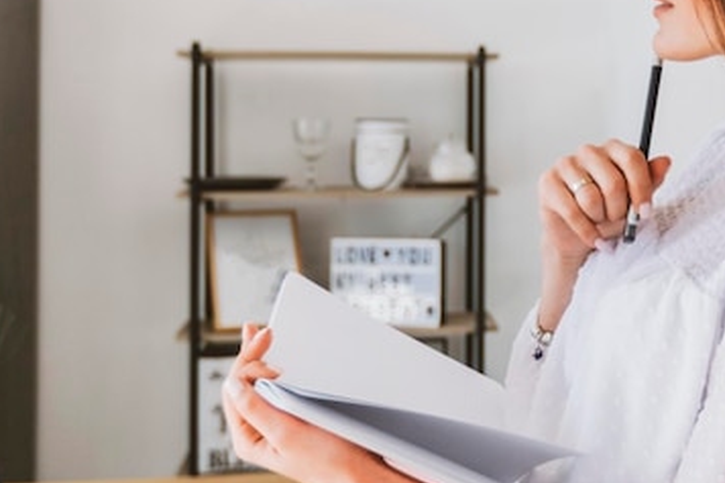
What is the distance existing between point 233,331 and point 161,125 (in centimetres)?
66

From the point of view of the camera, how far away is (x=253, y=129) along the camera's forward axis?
3.67m

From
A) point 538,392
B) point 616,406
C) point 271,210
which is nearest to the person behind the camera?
point 616,406

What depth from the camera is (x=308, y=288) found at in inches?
44.8

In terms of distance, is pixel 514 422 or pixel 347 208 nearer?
pixel 514 422

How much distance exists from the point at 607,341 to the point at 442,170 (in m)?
2.47

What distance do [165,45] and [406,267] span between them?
96 centimetres

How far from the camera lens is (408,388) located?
1120 mm

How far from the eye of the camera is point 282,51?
352 cm

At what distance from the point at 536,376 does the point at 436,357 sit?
4.2 inches

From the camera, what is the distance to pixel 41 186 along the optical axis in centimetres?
362

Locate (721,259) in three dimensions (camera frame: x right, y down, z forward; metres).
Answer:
(0.27, 0.01, 0.93)

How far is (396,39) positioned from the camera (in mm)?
3682

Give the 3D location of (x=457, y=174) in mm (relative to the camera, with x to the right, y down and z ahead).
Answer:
(263, -187, 3435)

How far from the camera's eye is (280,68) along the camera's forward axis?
12.0ft

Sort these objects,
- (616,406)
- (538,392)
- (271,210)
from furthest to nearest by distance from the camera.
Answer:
(271,210), (538,392), (616,406)

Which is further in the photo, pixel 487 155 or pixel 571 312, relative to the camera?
pixel 487 155

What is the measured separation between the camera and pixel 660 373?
0.92m

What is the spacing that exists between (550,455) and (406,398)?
189 mm

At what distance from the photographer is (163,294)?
12.0 feet

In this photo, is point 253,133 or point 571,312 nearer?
point 571,312

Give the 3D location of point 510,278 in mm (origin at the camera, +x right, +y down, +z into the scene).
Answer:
(448, 111, 3741)

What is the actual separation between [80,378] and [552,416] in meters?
2.74
